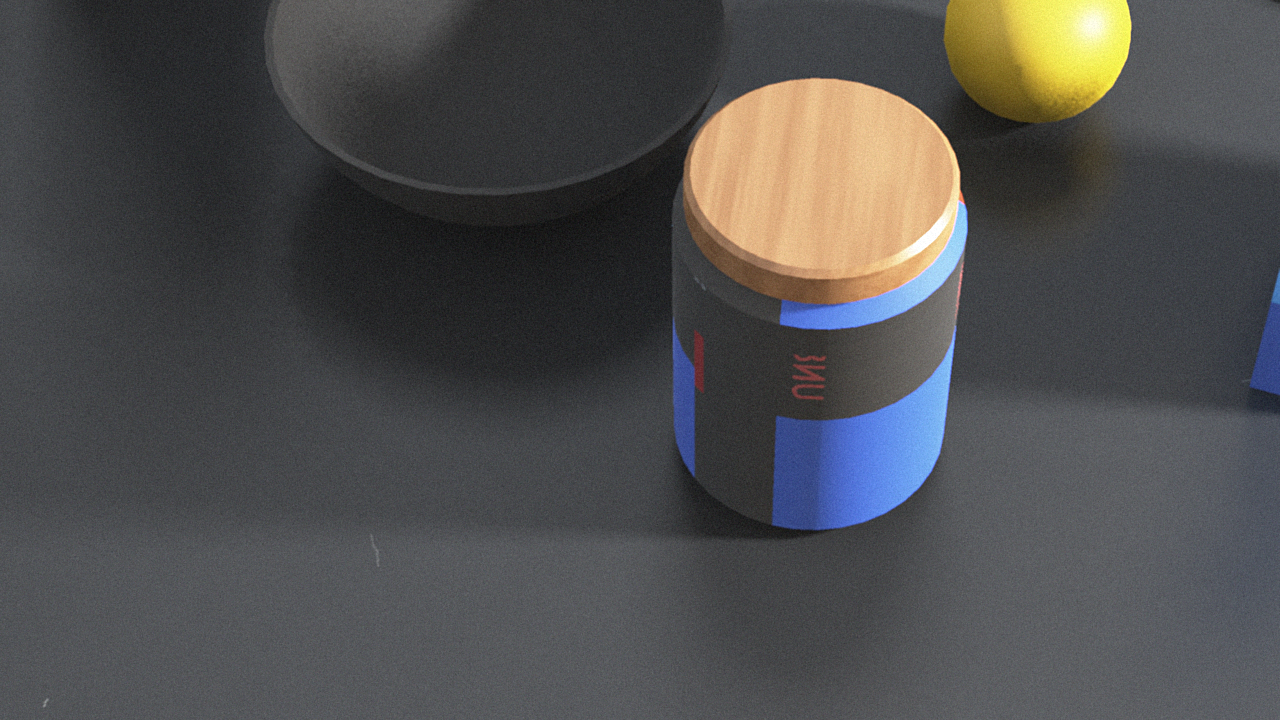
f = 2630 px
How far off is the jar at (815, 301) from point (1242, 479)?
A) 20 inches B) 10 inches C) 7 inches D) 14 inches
C

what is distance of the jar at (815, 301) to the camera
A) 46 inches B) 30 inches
B

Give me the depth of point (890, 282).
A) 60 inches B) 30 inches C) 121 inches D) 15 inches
B

